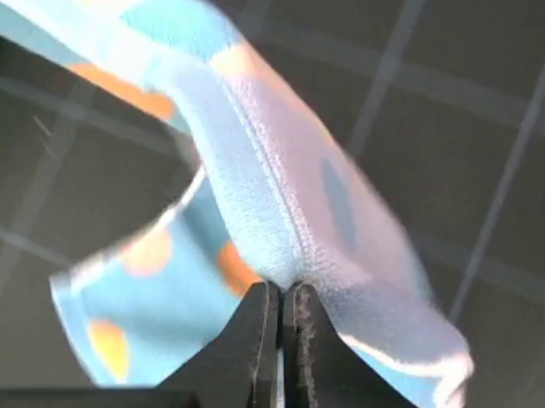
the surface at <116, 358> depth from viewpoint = 44.6 cm.
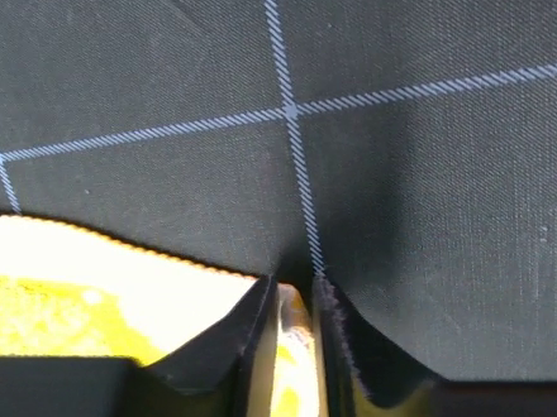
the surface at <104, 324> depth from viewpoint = 17.1 cm.
